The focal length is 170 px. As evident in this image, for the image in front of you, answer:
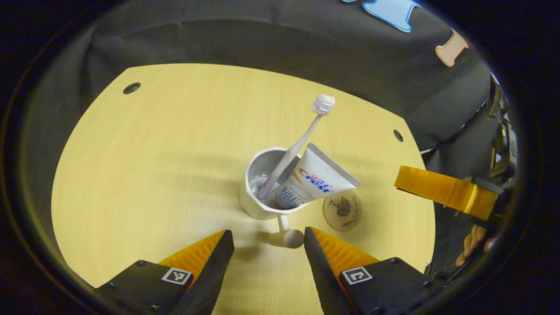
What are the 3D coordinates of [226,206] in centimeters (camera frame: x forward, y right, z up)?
(24.2, -8.4, -8.9)

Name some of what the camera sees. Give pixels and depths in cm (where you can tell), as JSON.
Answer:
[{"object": "small ball", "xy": [294, 238]}, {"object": "desk", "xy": [156, 154], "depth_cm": 23.9}, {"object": "coaster", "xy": [343, 210], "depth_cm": 29.7}, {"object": "white cup", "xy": [257, 204]}]

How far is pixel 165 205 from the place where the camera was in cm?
20.8

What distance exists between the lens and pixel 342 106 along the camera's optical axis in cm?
45.0

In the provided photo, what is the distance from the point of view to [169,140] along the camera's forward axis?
259 mm

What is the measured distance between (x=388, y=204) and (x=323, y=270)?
365mm

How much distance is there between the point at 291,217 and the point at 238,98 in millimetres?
307

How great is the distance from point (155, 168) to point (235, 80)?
30.9 cm

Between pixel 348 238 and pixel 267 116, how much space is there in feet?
1.121

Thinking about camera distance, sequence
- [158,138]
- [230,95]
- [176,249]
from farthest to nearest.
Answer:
[230,95], [158,138], [176,249]

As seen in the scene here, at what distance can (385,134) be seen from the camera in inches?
18.27

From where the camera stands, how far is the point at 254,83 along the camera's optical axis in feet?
1.275

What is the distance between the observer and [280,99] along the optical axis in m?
0.388

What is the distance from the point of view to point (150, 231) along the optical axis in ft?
0.578

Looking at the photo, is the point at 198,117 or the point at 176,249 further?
the point at 198,117

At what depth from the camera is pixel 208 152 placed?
0.274 m

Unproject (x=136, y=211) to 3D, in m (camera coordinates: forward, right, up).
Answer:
(0.181, -0.238, -0.102)

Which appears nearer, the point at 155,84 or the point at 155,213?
the point at 155,213
